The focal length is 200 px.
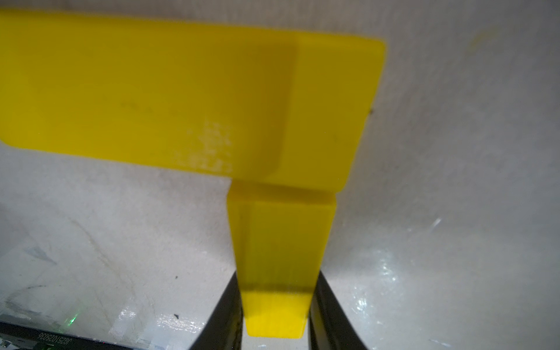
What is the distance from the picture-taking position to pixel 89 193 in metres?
0.084

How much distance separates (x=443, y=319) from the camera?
10.4 cm

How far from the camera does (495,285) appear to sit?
8.2cm

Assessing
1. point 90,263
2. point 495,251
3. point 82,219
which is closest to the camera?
point 495,251

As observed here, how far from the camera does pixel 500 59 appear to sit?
0.136ft

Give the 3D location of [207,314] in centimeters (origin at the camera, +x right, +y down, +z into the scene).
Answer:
(-5.1, 9.6, 14.3)

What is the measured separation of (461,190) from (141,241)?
0.134 metres

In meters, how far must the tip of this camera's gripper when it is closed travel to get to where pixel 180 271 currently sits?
0.058

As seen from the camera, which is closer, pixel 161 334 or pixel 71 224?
pixel 71 224

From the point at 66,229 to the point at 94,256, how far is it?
22mm

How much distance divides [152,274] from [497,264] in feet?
0.550

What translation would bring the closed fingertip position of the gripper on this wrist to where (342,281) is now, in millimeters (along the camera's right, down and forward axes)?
(32, -1, 1)

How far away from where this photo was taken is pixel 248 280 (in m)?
0.074

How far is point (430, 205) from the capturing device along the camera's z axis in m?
0.065

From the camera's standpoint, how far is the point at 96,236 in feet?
0.335

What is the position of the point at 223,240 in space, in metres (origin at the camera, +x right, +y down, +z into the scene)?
(-0.025, 0.029, 0.091)

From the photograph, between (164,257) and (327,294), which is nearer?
(327,294)

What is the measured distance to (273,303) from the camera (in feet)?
0.268

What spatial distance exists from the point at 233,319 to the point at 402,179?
0.248 feet

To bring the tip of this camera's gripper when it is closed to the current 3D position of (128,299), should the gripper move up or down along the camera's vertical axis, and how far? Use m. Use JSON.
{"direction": "down", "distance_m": 0.037}

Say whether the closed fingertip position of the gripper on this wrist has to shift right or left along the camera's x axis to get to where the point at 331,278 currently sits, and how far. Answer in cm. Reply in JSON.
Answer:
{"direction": "right", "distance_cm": 2.6}

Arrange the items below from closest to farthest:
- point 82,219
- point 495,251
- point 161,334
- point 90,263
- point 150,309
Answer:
1. point 495,251
2. point 82,219
3. point 90,263
4. point 150,309
5. point 161,334

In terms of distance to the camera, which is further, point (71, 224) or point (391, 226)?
point (71, 224)

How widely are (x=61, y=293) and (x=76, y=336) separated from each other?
132 mm

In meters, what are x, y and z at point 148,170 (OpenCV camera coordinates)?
(-0.047, -0.001, 0.072)

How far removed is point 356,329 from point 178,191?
131 millimetres

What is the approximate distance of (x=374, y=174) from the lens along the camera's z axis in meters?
0.061
